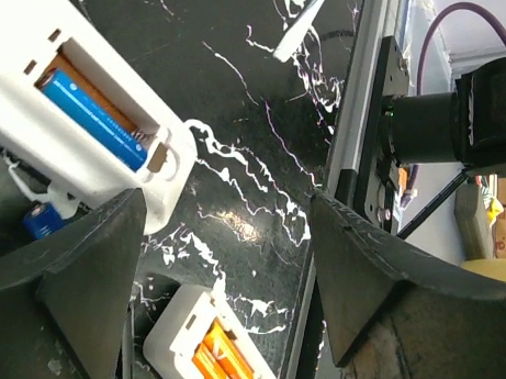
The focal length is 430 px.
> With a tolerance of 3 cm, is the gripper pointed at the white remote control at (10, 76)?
No.
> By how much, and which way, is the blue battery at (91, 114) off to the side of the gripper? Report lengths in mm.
42 mm to the left to line up with the blue battery at (91, 114).
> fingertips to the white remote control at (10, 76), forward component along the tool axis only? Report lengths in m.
Still 0.006 m.
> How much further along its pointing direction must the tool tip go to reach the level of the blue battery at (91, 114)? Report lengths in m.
The blue battery at (91, 114): 0.013 m.
